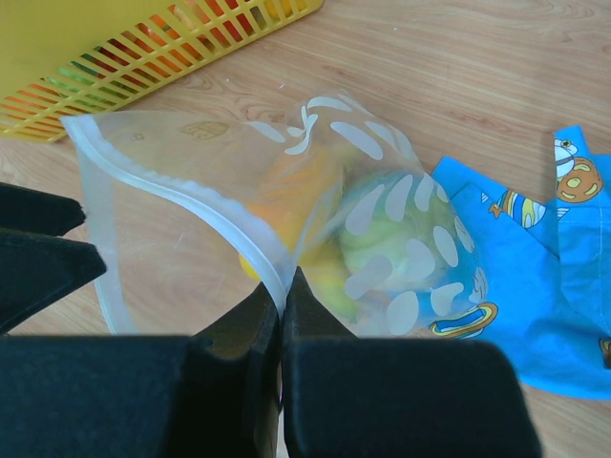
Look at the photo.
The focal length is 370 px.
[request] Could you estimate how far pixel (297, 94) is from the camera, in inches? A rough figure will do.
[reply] 15 inches or so.
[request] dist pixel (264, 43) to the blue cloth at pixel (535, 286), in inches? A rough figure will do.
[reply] I get 14 inches.
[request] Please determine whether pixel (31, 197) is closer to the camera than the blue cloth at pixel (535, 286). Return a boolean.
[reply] true
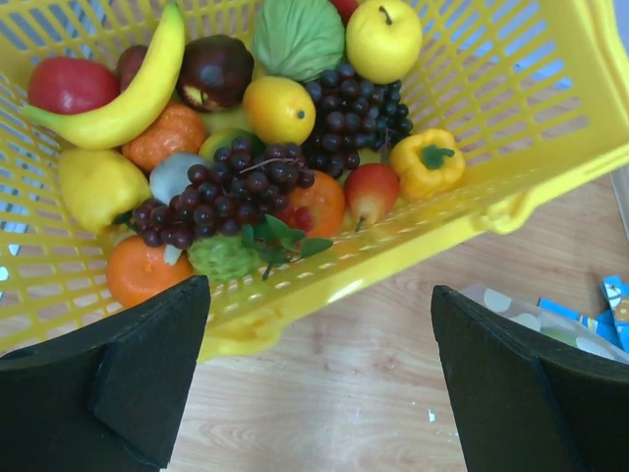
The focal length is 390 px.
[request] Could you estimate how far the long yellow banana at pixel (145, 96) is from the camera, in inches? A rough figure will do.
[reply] 13 inches or so.
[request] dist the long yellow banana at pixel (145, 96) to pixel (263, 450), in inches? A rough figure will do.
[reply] I get 15 inches.
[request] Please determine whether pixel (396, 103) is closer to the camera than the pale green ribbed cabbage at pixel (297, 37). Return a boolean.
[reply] false
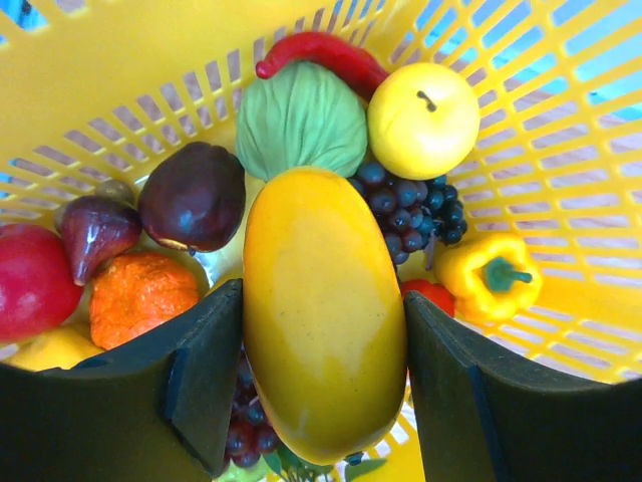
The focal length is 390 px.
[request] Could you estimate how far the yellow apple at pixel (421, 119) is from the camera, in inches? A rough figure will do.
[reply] 10 inches or so.
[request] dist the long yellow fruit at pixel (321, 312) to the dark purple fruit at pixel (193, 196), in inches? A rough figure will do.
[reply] I get 7 inches.
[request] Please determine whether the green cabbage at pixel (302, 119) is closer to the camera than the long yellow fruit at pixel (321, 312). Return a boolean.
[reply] false
